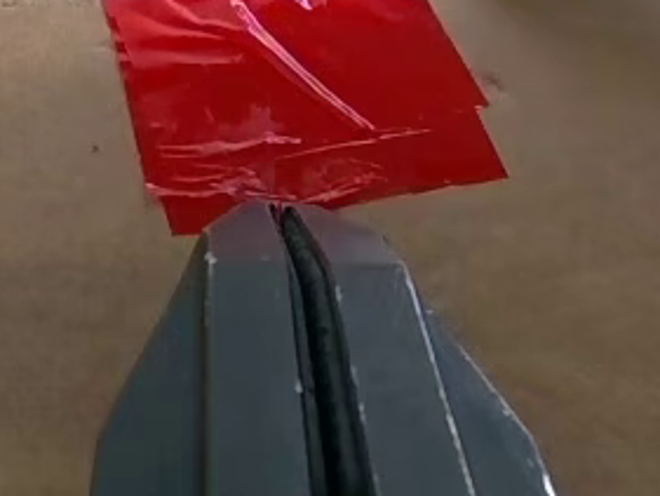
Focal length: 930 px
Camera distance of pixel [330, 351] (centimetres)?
6.9 cm.
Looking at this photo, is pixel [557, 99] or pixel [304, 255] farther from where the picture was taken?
Pixel [557, 99].
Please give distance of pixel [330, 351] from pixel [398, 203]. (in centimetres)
5.1 cm.
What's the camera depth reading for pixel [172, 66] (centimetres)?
12.3 cm.
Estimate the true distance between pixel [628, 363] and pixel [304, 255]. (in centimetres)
4.6 cm.
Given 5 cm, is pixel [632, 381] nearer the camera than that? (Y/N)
N.
